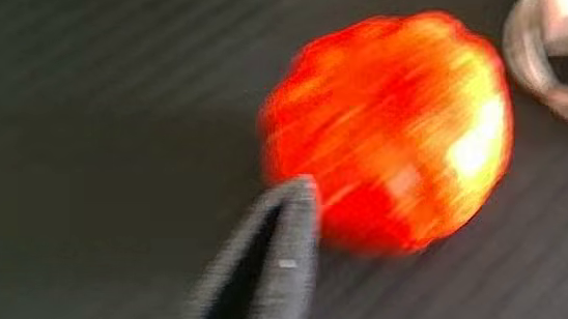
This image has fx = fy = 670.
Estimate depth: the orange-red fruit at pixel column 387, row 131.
It's 19.7 cm away.
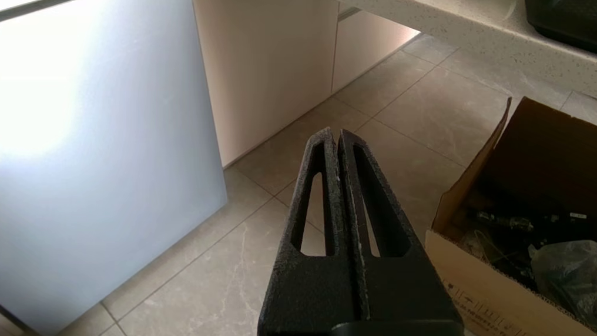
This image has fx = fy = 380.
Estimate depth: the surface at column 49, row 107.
It's 68.7 cm away.
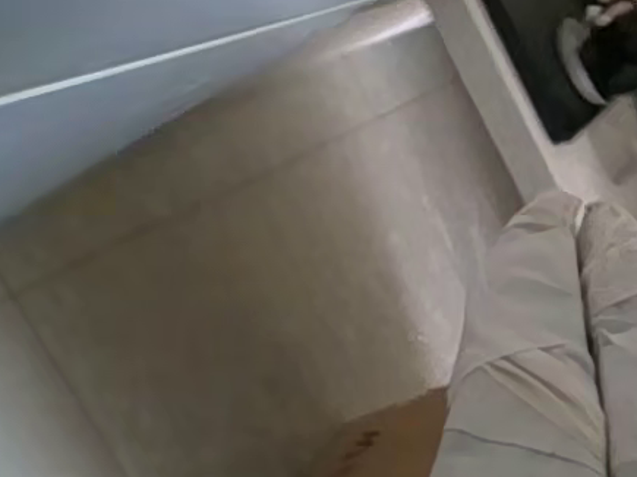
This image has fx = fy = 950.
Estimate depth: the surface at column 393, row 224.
It's 220.2 cm away.
